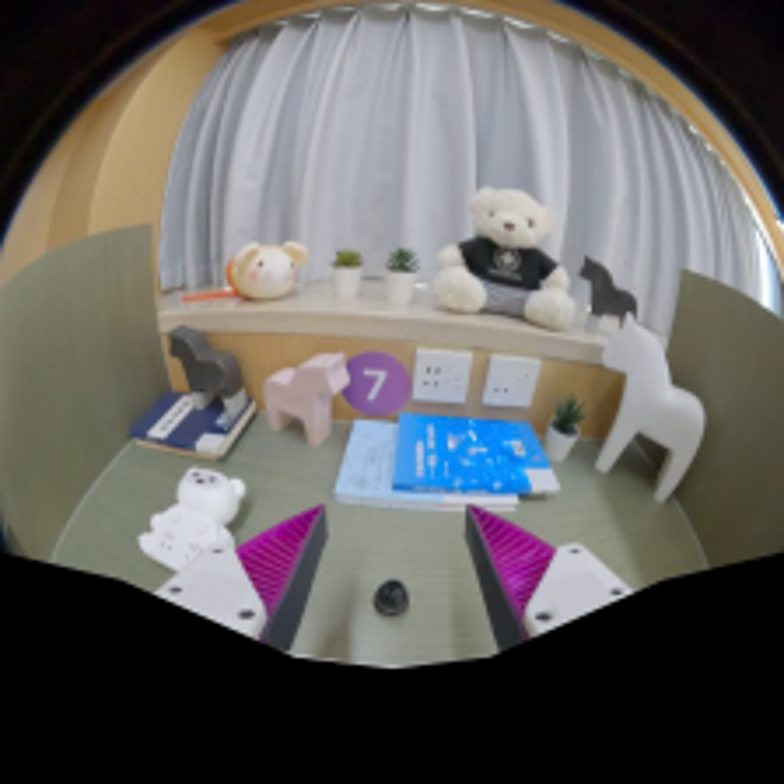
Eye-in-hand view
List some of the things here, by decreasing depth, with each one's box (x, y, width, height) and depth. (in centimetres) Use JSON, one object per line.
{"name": "small potted plant", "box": [332, 248, 32, 50], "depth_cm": 54.8}
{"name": "small potted plant", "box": [385, 248, 35, 56], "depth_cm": 49.9}
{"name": "white wall socket", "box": [413, 350, 59, 52], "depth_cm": 48.2}
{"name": "round plush toy", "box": [182, 242, 126, 59], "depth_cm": 47.6}
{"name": "white wall socket", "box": [483, 354, 59, 52], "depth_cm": 47.3}
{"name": "round plush toy", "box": [434, 189, 140, 143], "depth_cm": 47.2}
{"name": "small potted plant", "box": [546, 396, 38, 66], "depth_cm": 46.1}
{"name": "dark gray horse figurine", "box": [581, 256, 56, 66], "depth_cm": 46.0}
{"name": "blue book", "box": [130, 392, 126, 66], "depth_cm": 44.1}
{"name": "light blue book", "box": [336, 420, 182, 91], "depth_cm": 43.9}
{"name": "blue book", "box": [392, 413, 168, 84], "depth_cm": 43.7}
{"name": "dark gray horse figurine", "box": [168, 326, 80, 101], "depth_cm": 43.4}
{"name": "pink horse figurine", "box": [262, 354, 88, 90], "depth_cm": 43.0}
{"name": "white teddy bear", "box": [140, 469, 105, 101], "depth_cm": 28.5}
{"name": "small black round object", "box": [374, 581, 36, 35], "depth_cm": 22.3}

